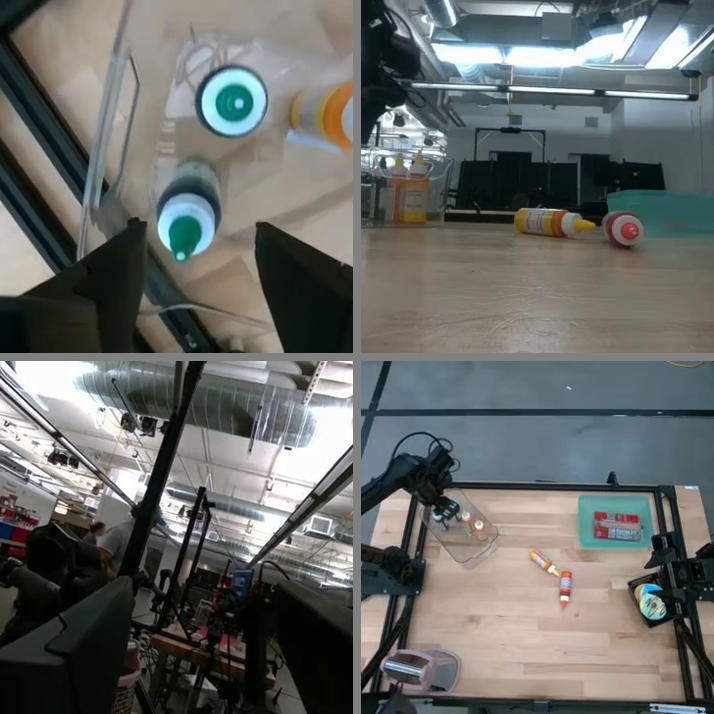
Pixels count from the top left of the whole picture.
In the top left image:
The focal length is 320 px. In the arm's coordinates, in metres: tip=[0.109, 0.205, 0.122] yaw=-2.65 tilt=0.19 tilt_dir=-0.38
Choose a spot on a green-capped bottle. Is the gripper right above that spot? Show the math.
Green-capped bottle: pixel (186, 218)
Going straight down, the gripper lands at: (202, 210)
Gap right in the image ≈ -0.006 m
Gap up in the image ≈ -0.003 m
Image right, in the arm's axes = (cos(yaw), sin(yaw)) = (cos(-2.65), sin(-2.65)) = (-0.882, -0.472)
Image up, in the arm's axes = (-sin(yaw), cos(yaw)) = (0.472, -0.882)
Move = gap right × image right + gap up × image up = -0.006 × (-0.882, -0.472) + (-0.003) × (0.472, -0.882) = (0.004, 0.005) m
Goal = tip + move = (0.109, 0.205) + (0.004, 0.005) = (0.113, 0.210) m
Distance to move = √(0.004² + 0.005²) = 0.006 m
Lined up (within 0.02 m)? 0.006 < 0.02, so yes
